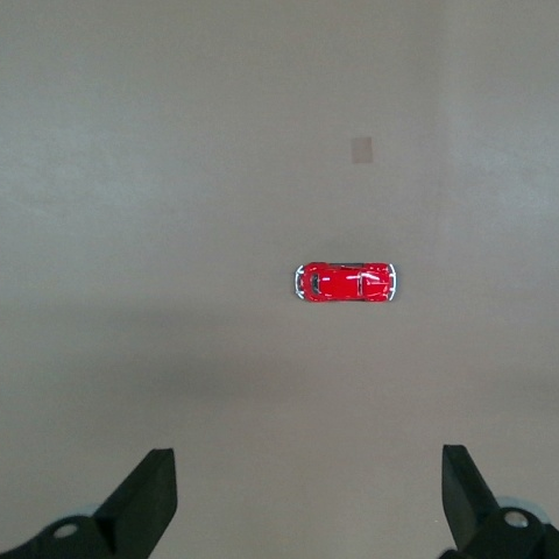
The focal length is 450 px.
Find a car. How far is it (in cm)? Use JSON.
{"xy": [322, 282], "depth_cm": 51.2}
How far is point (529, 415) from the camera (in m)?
0.558
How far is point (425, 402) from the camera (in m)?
0.557
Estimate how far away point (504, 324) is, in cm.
54.2
